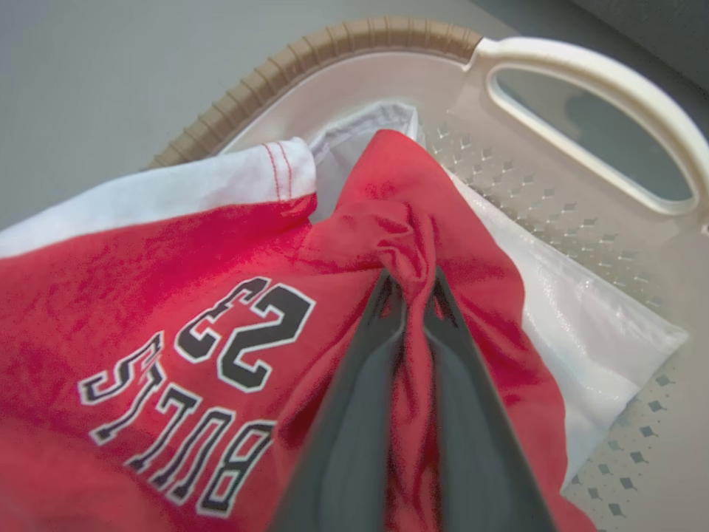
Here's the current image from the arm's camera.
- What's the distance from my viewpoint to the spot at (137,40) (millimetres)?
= 302
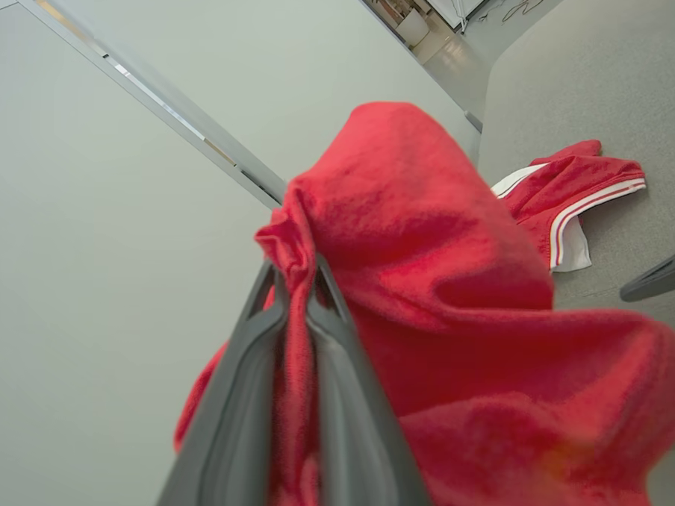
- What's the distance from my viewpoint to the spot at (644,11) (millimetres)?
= 675
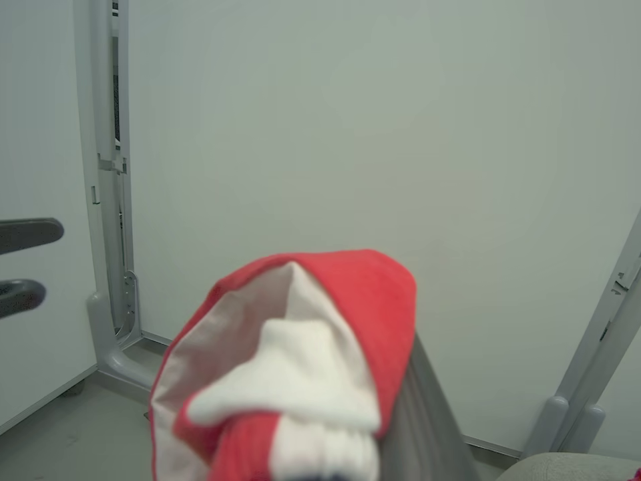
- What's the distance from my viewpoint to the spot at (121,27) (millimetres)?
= 616
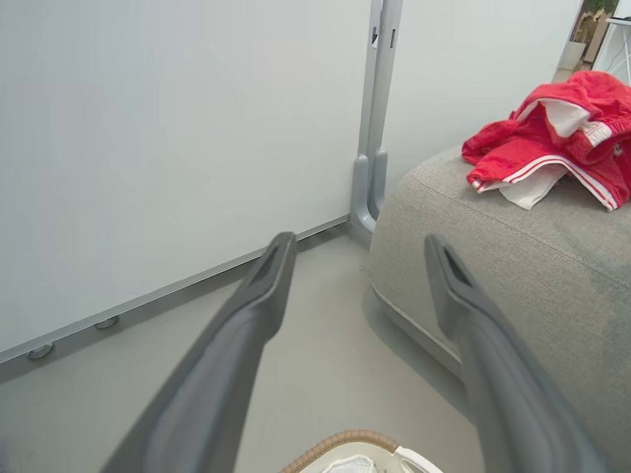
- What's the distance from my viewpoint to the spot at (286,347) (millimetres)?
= 601
